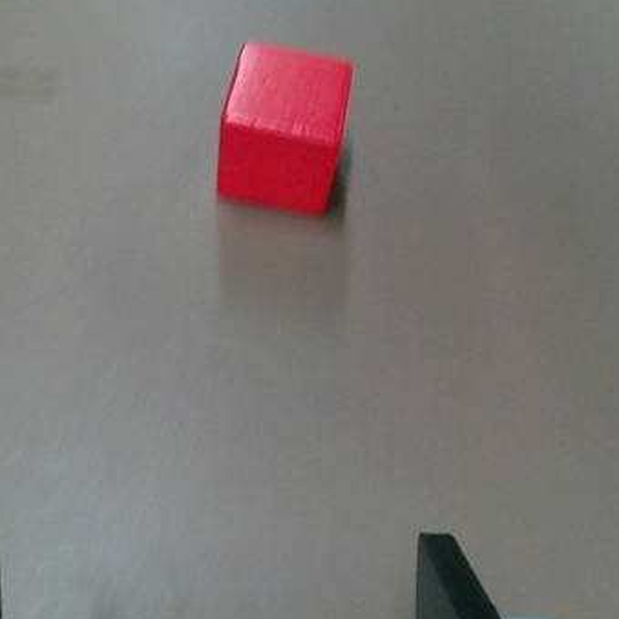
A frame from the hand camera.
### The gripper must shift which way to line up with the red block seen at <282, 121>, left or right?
right

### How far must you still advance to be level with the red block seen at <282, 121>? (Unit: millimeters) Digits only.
126

